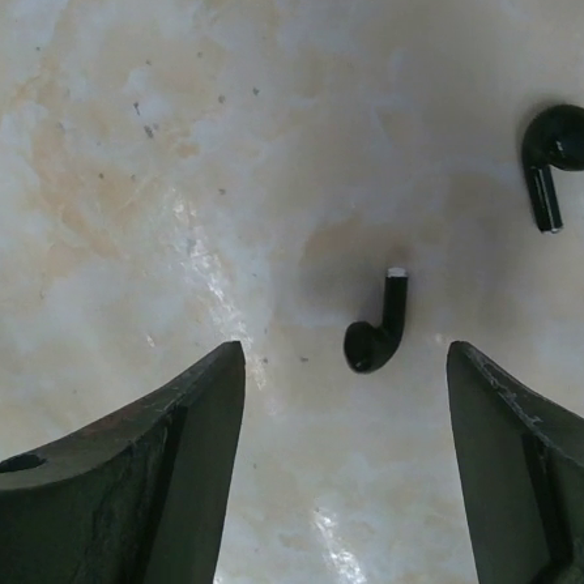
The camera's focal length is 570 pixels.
Robot, is the tiny black earbud at pixel <562, 140> under 20 cm from your finger tips?
Yes.
